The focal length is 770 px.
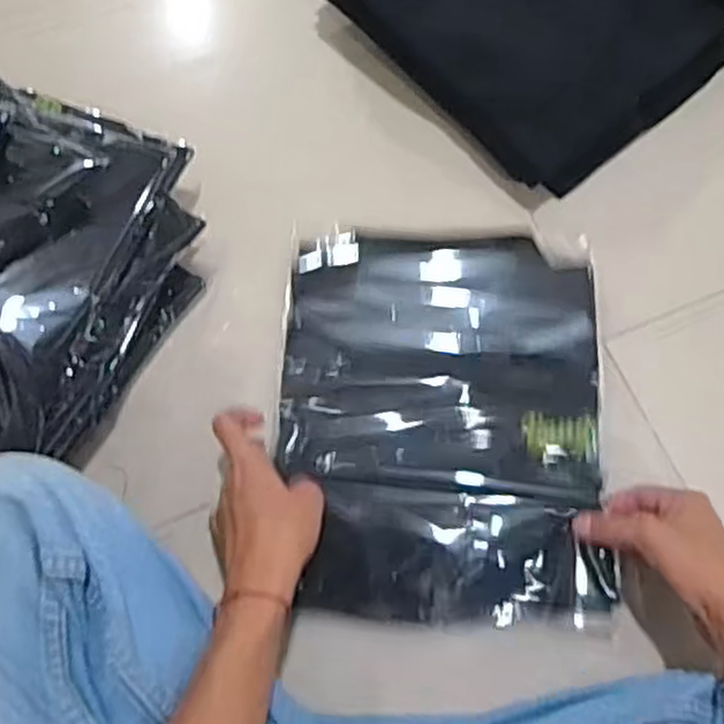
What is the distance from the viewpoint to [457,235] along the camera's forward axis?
2.362ft

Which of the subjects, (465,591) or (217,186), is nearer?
(465,591)

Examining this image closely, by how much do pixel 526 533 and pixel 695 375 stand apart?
22.0 cm

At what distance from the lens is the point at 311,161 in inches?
29.29

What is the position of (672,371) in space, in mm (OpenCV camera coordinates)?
(278, 4, 699)

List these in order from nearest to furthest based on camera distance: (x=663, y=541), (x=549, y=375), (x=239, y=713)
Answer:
(x=239, y=713)
(x=663, y=541)
(x=549, y=375)

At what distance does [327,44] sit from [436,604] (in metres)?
0.559

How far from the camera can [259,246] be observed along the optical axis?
71.8cm

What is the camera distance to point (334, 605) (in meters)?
0.633

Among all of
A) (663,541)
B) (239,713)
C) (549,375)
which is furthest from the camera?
(549,375)

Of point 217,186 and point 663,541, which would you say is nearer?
point 663,541

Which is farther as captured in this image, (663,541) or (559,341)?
(559,341)

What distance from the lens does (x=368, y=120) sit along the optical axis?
2.492 feet

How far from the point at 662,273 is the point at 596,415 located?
0.162 meters

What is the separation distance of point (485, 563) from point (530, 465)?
8.2 centimetres

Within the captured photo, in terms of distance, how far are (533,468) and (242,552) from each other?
0.802 ft

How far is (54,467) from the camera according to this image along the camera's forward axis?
1.670 feet

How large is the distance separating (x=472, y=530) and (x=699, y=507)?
0.169 metres

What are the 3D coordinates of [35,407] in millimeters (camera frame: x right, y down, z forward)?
(-226, 26, 556)

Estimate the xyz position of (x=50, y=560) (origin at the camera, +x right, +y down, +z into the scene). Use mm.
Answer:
(-176, 106, 472)

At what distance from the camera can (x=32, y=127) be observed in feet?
1.811

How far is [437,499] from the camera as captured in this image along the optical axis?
63.2 centimetres

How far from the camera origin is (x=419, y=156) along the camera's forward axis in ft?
2.439
